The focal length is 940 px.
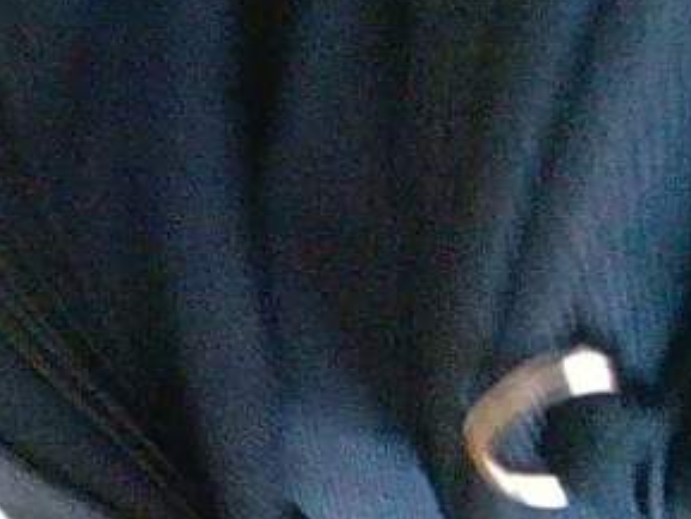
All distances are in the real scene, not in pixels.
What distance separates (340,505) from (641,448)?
33 millimetres

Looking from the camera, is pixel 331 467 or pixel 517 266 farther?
pixel 331 467

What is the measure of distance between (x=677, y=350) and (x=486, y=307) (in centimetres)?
1.7

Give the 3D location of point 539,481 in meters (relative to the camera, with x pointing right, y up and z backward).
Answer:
(0.017, -0.020, -0.089)

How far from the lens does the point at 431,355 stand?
89mm

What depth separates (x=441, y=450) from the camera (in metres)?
0.092

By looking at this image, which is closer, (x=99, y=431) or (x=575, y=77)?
(x=575, y=77)

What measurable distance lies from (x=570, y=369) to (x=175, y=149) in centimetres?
4.1

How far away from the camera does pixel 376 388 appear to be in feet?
0.320

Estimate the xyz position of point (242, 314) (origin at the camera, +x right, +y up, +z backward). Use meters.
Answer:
(-0.010, -0.005, -0.093)

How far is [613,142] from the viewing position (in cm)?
7.5

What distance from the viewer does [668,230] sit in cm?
8.0

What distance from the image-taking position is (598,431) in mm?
87

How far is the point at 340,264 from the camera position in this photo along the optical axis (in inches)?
3.65

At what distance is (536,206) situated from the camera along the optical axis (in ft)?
0.258

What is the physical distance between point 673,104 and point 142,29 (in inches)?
1.81
